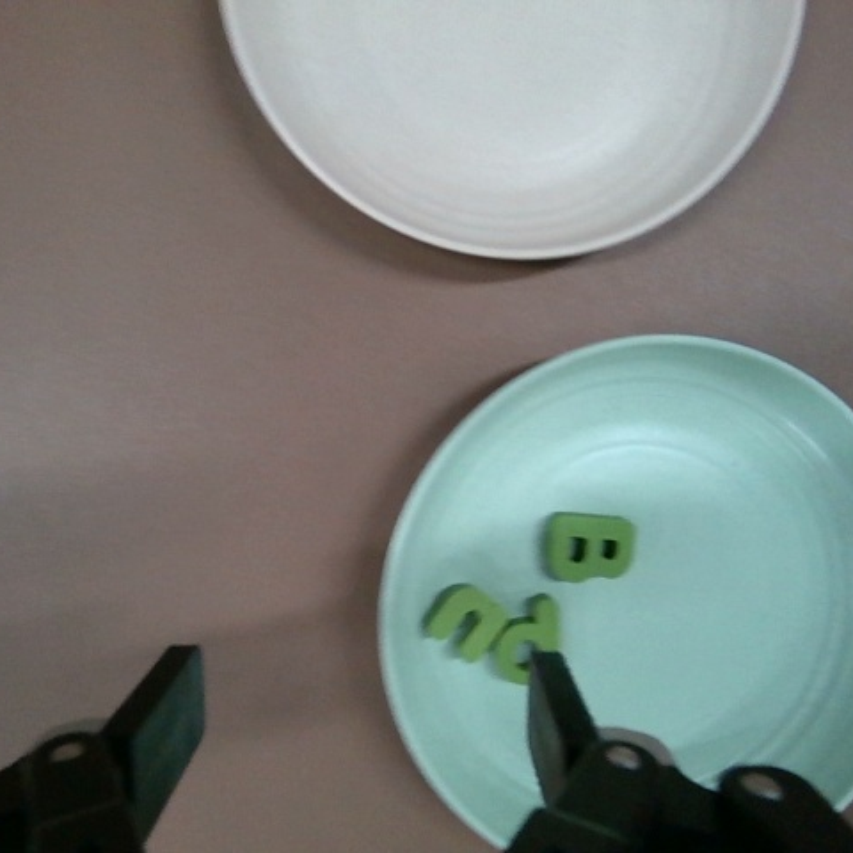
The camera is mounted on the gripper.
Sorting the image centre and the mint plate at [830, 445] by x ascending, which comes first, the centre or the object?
the centre
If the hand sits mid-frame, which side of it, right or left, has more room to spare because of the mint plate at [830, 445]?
left
